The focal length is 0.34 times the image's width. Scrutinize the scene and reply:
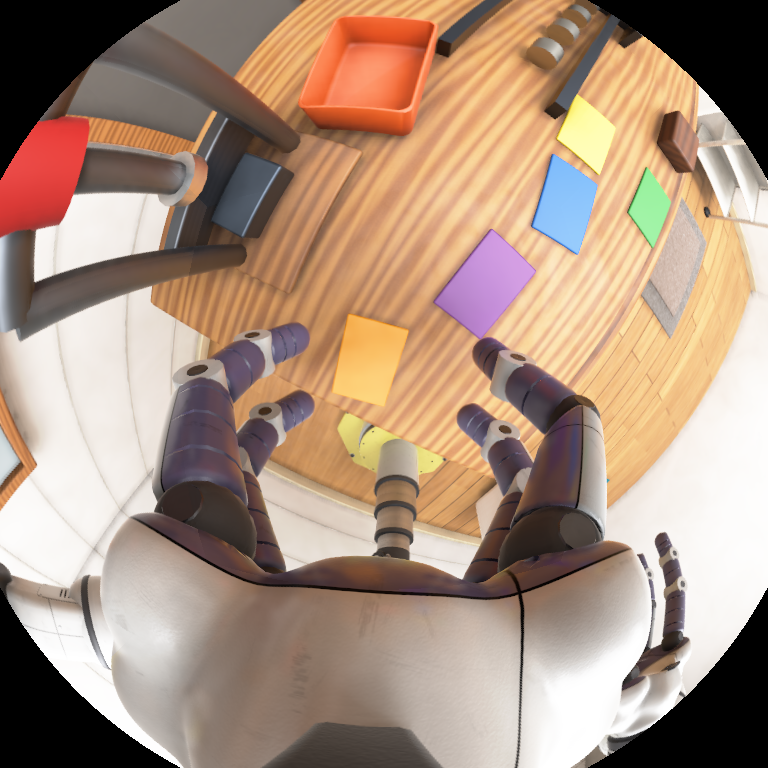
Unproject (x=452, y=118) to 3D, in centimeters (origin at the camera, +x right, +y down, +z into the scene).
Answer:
(6.2, -23.9, 14.2)

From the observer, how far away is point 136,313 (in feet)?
1.833

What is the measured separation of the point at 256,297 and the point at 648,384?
1.925m

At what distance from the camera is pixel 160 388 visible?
86.5cm

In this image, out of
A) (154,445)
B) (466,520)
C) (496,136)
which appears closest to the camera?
(496,136)

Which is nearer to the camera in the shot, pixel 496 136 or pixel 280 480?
pixel 496 136

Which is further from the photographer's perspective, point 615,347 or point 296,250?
point 615,347

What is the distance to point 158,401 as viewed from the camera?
0.879m

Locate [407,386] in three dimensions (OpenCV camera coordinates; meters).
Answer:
(0.025, 0.003, 0.273)

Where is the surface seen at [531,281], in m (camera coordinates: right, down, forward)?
(0.141, -0.098, 0.210)

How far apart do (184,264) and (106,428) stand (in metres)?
0.997

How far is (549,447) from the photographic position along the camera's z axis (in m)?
0.080

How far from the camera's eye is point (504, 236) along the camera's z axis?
19.4 centimetres

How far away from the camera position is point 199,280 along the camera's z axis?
0.230 m

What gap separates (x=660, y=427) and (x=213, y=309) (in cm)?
247.7

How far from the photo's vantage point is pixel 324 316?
0.244m

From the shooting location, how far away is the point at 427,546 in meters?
1.505

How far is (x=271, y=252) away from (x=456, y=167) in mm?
184

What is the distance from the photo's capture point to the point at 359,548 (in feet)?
4.238

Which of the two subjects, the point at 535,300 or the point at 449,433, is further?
the point at 449,433

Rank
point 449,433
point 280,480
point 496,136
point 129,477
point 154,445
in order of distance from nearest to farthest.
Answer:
point 496,136 → point 449,433 → point 129,477 → point 154,445 → point 280,480

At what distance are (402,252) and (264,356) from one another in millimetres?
147

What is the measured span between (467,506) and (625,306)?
5.349ft
